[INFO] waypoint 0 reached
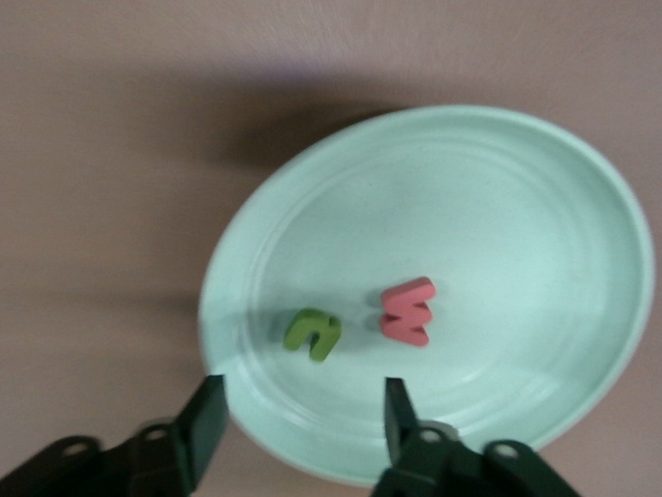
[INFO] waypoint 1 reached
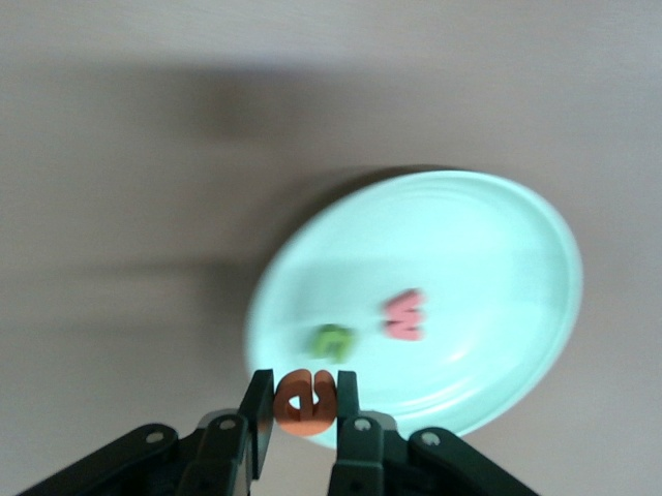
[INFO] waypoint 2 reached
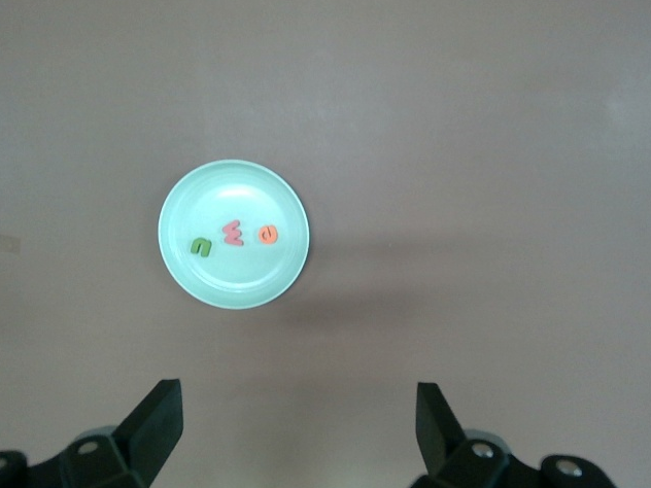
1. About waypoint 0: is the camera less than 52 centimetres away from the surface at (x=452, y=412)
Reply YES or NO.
YES.
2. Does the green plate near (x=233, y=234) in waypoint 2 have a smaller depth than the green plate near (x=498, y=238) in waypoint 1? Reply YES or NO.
NO.
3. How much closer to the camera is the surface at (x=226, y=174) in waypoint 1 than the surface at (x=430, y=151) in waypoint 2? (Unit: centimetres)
33.4 centimetres.
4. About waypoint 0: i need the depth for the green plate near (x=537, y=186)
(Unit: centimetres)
~17.1 centimetres.
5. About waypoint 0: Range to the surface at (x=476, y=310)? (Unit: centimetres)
~19.9 centimetres.
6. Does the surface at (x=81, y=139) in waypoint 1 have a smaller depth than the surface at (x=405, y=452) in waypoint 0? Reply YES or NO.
NO.
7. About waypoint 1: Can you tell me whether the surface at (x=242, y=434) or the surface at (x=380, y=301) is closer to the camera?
The surface at (x=242, y=434).
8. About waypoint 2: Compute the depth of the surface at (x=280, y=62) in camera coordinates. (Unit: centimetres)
~51.5 centimetres.
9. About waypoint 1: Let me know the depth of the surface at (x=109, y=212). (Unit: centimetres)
~20.3 centimetres.
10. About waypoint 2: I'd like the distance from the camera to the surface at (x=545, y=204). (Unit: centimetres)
~55.1 centimetres.
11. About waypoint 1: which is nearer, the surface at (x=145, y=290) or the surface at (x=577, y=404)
The surface at (x=145, y=290).
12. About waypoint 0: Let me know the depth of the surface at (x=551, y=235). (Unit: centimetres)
~18.2 centimetres.
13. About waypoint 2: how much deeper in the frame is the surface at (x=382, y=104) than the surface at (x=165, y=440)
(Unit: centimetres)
~39.1 centimetres.
